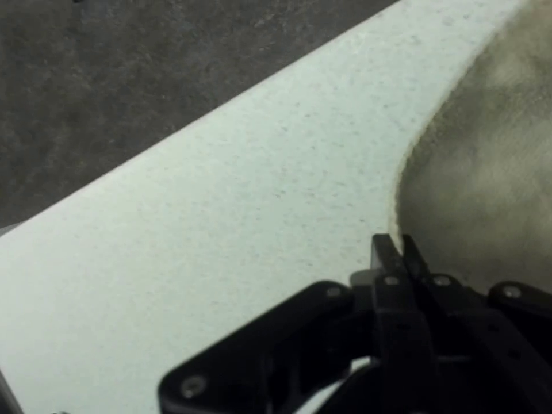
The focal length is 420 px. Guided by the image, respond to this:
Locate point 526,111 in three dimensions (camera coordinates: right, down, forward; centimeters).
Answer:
(11.7, -4.4, 18.7)

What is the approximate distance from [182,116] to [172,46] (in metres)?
0.221

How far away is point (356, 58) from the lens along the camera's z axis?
23.4 centimetres

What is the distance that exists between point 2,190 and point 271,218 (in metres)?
2.198

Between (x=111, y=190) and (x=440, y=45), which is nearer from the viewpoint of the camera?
(x=440, y=45)

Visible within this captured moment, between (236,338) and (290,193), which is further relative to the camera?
(290,193)

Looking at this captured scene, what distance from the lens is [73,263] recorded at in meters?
0.438

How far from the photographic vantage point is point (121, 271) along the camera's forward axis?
40.2cm

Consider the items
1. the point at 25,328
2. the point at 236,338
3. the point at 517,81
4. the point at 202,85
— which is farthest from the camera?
the point at 202,85

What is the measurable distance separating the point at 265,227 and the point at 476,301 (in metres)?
0.199

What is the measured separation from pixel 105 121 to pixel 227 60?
1.930 ft

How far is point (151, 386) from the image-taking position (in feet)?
1.422

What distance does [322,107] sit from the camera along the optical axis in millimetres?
253

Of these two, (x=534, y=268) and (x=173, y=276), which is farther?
(x=173, y=276)

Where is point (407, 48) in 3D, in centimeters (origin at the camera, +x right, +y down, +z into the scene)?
(7.0, -8.4, 21.9)

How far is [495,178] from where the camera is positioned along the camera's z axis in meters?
0.198

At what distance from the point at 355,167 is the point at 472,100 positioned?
8.2 cm

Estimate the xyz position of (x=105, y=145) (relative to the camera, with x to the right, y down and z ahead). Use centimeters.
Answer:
(-64.0, -23.4, 165.8)

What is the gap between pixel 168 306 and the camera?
383 mm

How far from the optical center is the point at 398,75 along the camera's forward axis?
0.225 meters

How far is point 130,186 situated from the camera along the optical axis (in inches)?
14.19

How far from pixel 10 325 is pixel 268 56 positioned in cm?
94.6

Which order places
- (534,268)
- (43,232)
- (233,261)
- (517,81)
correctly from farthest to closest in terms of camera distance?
(43,232)
(233,261)
(534,268)
(517,81)
